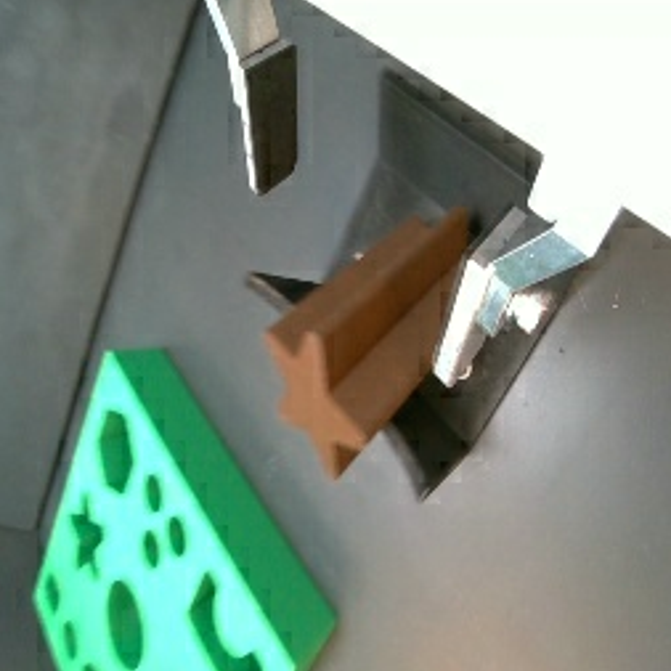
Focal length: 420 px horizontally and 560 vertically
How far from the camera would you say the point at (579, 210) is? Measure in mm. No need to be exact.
89
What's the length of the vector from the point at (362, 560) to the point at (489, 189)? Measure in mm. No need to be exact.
183
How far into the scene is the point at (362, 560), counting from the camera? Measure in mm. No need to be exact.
267
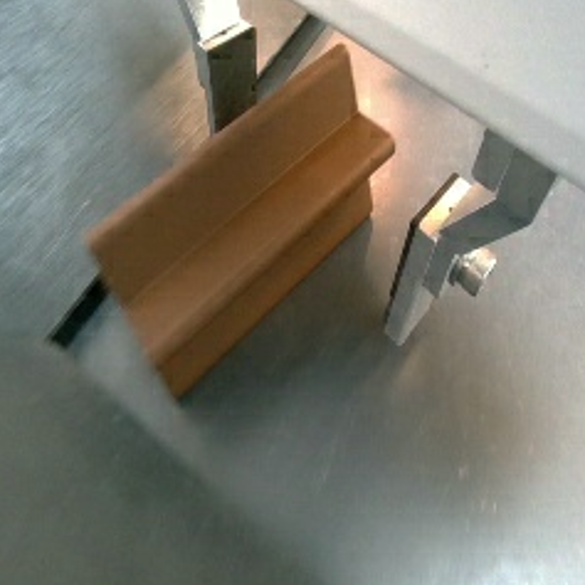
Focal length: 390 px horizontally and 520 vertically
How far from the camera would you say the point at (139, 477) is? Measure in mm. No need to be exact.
104
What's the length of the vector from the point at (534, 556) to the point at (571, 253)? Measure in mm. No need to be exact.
89
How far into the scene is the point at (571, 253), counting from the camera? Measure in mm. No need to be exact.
149
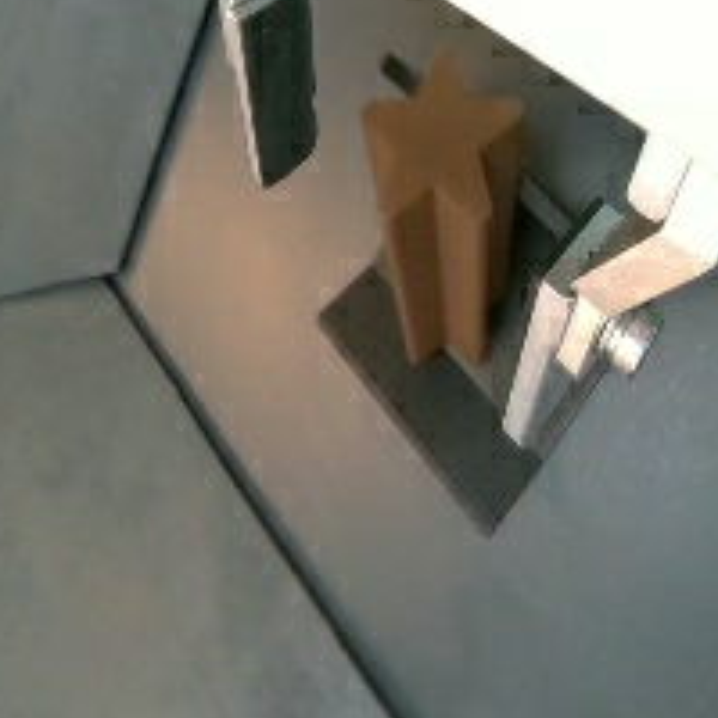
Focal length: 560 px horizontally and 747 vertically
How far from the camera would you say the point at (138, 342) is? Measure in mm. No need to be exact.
413
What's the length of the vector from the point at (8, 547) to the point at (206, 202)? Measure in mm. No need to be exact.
210
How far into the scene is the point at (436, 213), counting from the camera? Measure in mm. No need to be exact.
188
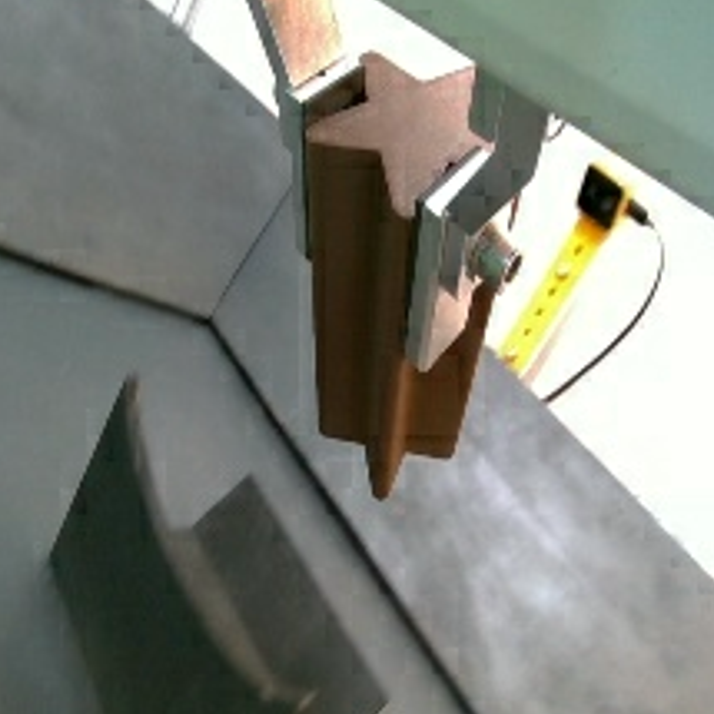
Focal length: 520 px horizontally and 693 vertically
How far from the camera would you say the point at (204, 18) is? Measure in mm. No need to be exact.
933
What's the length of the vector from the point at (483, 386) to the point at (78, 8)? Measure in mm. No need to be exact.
410
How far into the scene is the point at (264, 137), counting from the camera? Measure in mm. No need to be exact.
587
